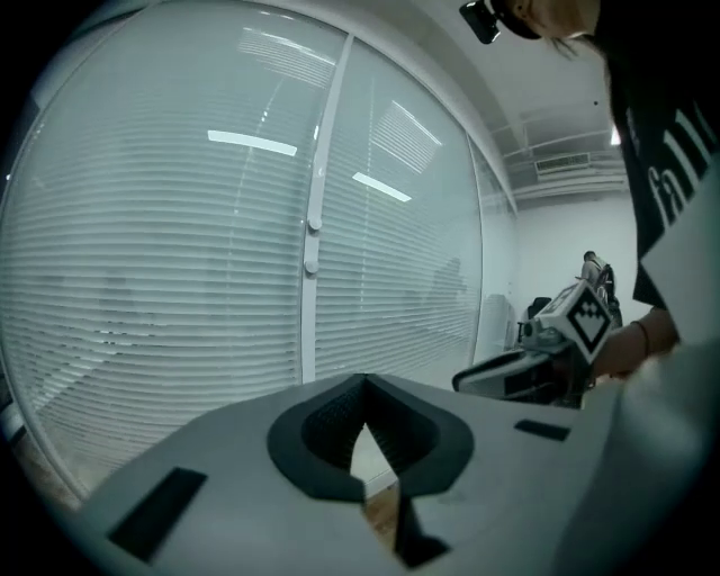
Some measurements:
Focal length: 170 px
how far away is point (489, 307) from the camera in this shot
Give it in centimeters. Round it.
about 131 cm
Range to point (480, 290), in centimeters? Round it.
about 113 cm
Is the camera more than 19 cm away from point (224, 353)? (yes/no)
yes
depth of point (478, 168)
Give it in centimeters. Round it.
about 122 cm
